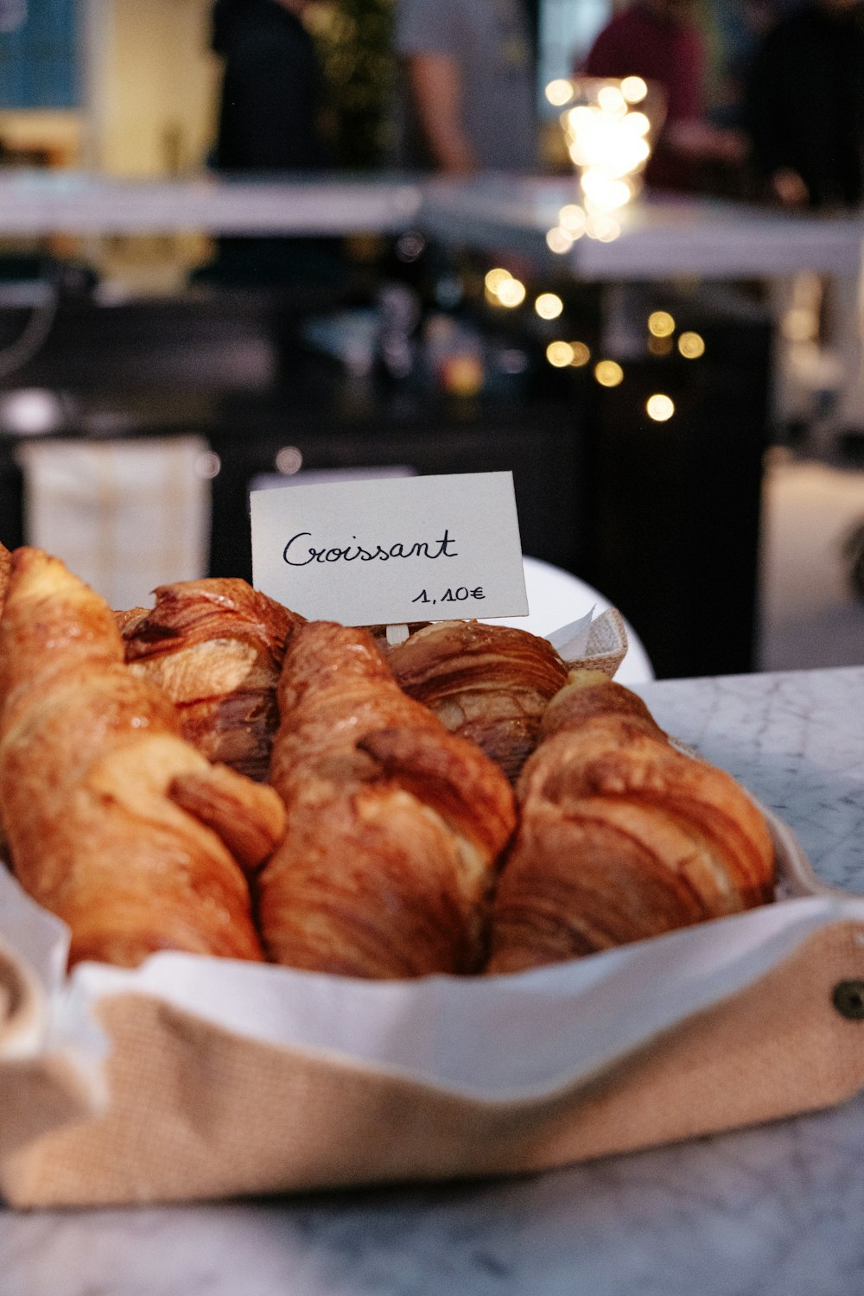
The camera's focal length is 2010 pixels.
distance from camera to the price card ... 69.4 cm
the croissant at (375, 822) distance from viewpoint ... 59.4 cm
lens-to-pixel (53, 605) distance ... 62.8 cm
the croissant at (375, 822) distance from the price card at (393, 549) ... 13.2 cm
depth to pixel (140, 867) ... 58.0 cm
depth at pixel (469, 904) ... 59.7 cm
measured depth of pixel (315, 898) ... 58.6 cm
